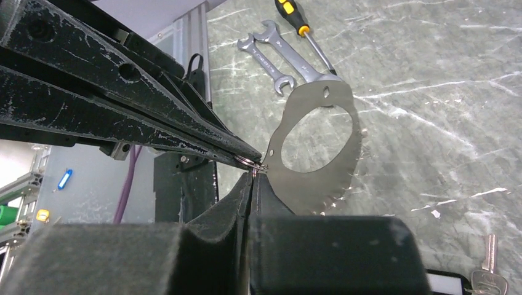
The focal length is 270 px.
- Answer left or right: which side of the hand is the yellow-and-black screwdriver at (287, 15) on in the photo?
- Right
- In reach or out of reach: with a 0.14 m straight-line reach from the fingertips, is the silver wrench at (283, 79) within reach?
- No
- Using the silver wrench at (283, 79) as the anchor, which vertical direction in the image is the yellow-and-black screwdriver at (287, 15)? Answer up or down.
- Up
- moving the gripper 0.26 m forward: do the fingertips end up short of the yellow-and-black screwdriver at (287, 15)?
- Yes
